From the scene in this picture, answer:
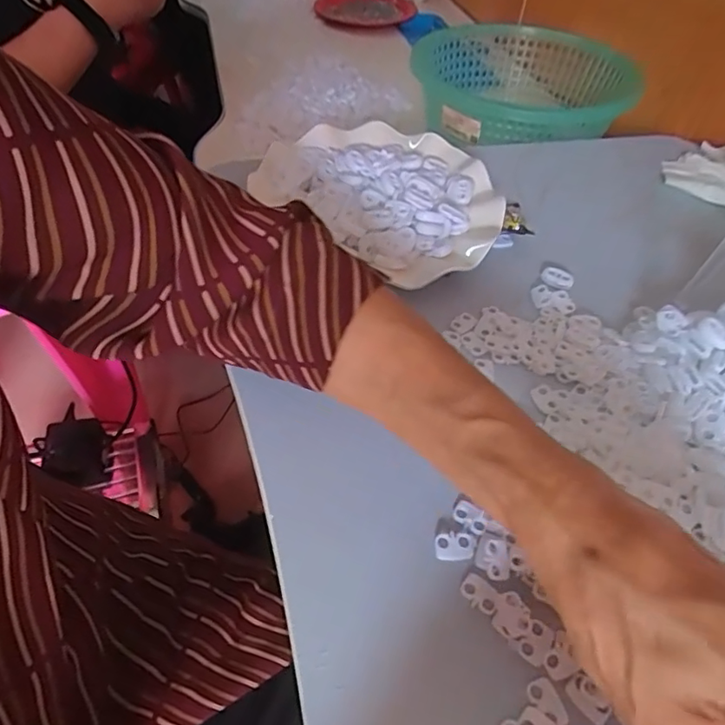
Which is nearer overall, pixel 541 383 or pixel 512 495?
pixel 512 495

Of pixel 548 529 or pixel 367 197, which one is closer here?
pixel 548 529

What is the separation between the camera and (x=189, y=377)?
1191 mm

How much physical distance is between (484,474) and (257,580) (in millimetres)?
261

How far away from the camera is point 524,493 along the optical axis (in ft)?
0.64

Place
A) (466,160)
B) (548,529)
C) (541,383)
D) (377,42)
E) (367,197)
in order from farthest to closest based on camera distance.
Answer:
(377,42)
(466,160)
(367,197)
(541,383)
(548,529)

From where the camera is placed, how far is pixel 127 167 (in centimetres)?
21.9

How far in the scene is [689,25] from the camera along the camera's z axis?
532mm

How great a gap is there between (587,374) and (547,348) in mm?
30

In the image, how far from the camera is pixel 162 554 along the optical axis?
1.256 feet

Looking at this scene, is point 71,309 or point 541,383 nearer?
point 71,309

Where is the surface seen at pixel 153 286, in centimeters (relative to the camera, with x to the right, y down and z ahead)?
(-9.7, -3.5, 25.2)

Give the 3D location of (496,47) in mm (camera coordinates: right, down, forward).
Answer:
(168, -394, 683)

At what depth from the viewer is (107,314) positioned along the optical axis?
256 millimetres

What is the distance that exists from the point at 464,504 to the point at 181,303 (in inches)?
6.63

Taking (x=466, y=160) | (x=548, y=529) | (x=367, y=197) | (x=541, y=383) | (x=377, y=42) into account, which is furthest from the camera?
(x=377, y=42)

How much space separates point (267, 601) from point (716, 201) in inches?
18.91

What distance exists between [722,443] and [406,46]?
31.19 inches

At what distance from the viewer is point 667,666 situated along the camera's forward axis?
0.531 feet

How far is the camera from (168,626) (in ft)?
1.16

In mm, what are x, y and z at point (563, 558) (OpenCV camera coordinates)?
(67, 66, 183)

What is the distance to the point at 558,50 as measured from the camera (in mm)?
640
